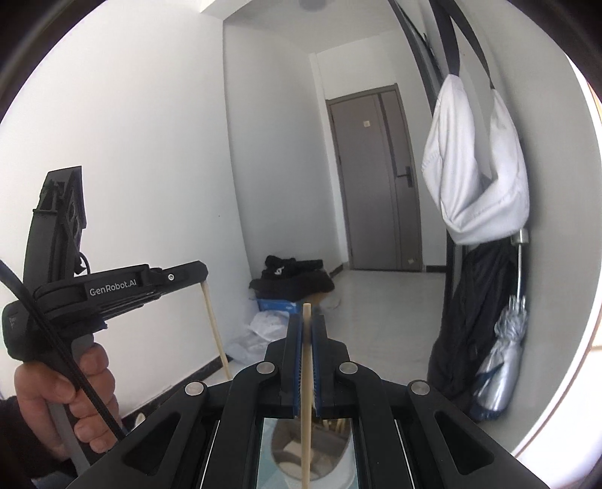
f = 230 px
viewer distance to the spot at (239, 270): 1.36 m
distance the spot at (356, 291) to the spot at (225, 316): 1.21 m
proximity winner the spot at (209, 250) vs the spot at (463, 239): The spot at (463, 239)
